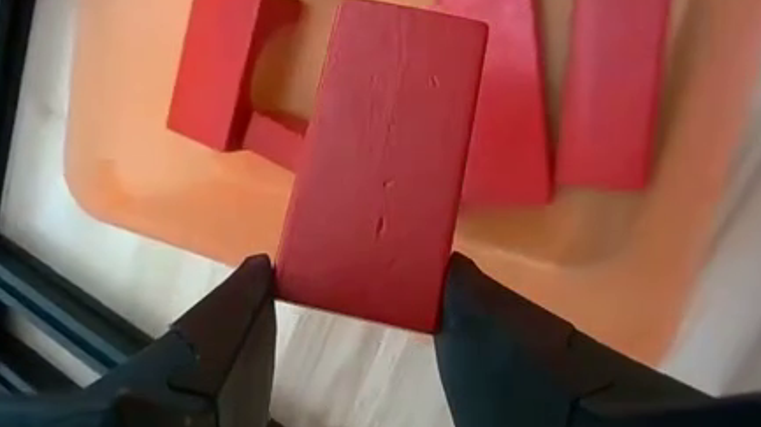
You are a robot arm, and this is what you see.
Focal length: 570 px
how wide would u say the red block at <382, 164> is
(Unit: mm)
=> approx. 28 mm
